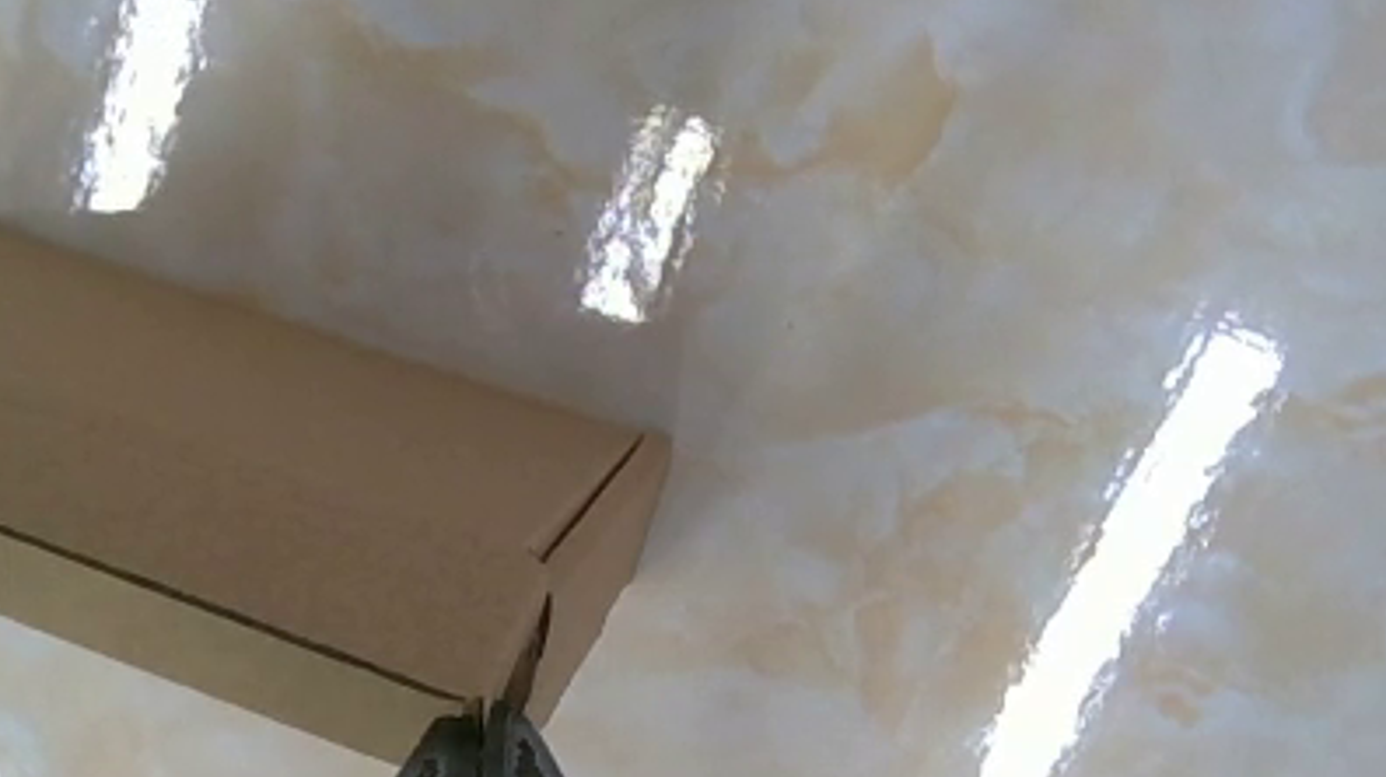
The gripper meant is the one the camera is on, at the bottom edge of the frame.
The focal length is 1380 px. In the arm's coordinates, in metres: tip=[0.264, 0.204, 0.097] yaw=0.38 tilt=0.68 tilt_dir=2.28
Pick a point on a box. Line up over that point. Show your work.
Box: at (344, 537)
Going straight down, the gripper lands at: (604, 586)
Error right in the image ≈ -0.012 m
Error up in the image ≈ 0.023 m
Image right, in the arm's axes = (cos(yaw), sin(yaw)) = (cos(0.38), sin(0.38)) = (0.929, 0.371)
Image up, in the arm's axes = (-sin(yaw), cos(yaw)) = (-0.371, 0.929)
Move = error right × image right + error up × image up = -0.012 × (0.929, 0.371) + 0.023 × (-0.371, 0.929) = (-0.020, 0.017) m
Target = tip + move = (0.264, 0.204) + (-0.020, 0.017) = (0.244, 0.221) m
Distance to move = √((-0.020)² + 0.017²) = 0.026 m
Lined up before moving (within 0.02 m)? 0.026 ≥ 0.02, so no
